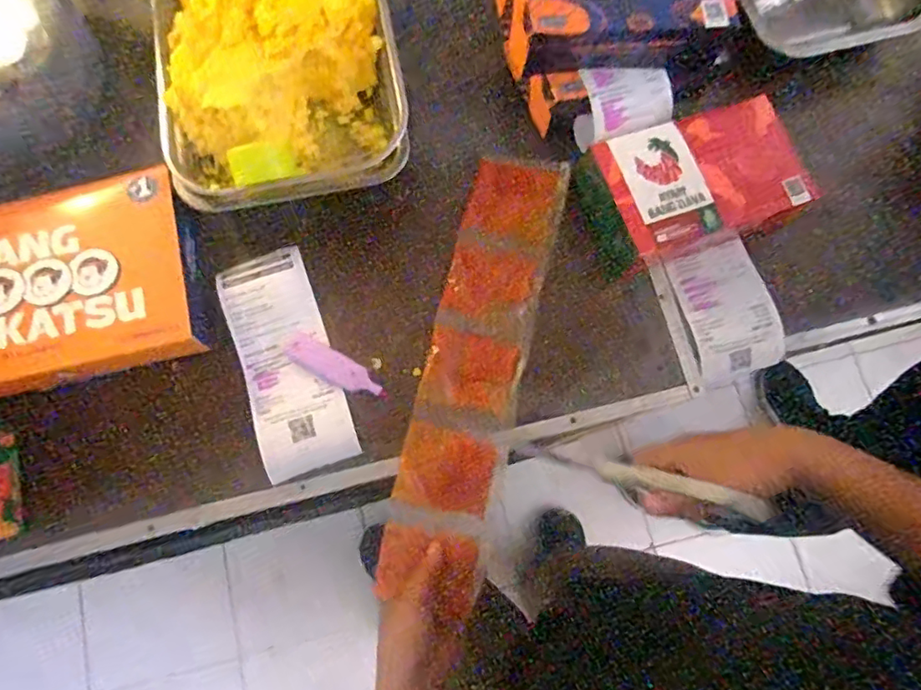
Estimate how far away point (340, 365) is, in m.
0.492
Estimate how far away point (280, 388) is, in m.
0.494
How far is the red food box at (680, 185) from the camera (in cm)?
51.5
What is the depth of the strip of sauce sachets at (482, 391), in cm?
49.4
